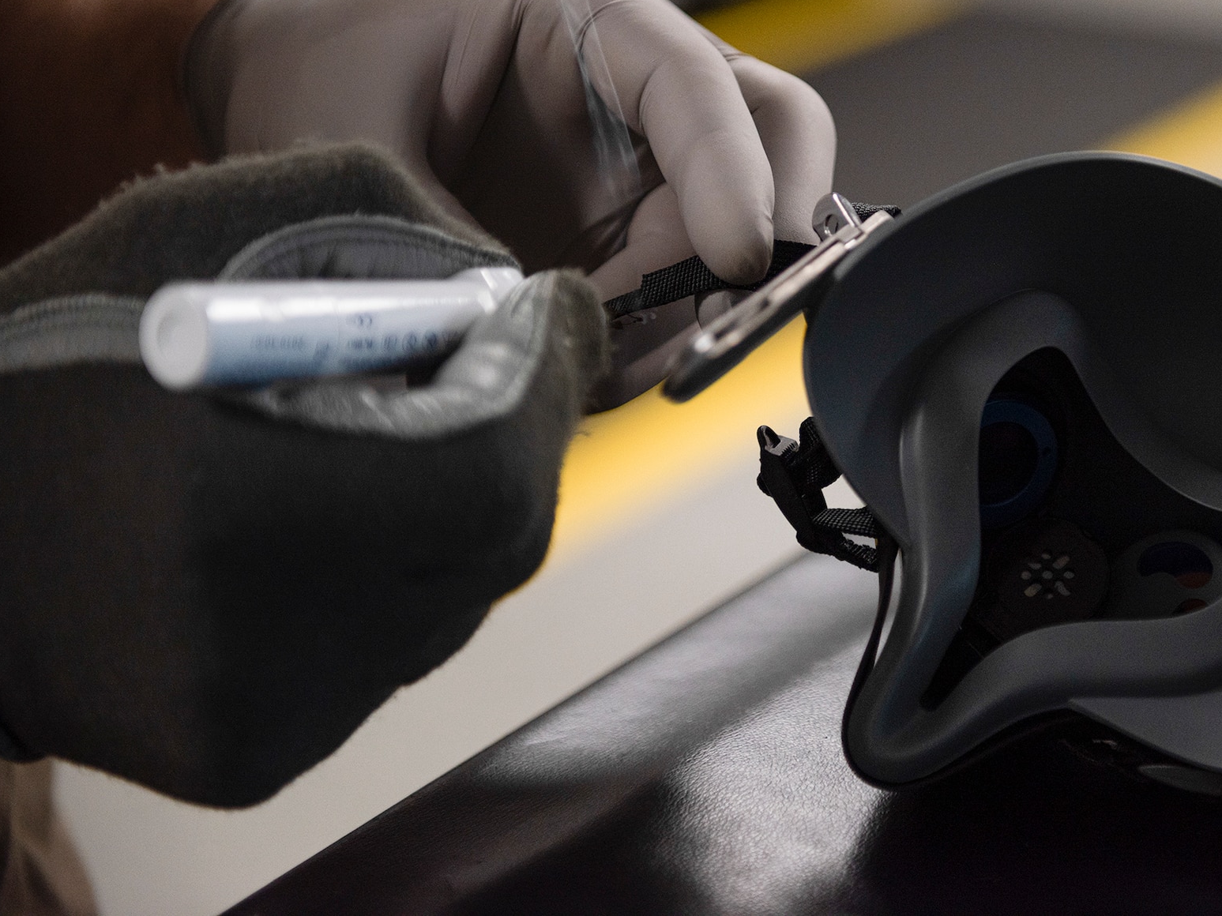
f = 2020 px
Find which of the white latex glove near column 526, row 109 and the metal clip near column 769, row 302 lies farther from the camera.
The white latex glove is further away.
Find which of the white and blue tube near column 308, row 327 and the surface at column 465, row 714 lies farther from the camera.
The surface at column 465, row 714 is further away.
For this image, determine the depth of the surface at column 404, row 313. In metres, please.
0.40 m, roughly.
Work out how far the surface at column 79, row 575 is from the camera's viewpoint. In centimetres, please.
Maybe 39 cm.
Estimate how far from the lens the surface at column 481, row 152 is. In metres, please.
Looks like 0.51 m.
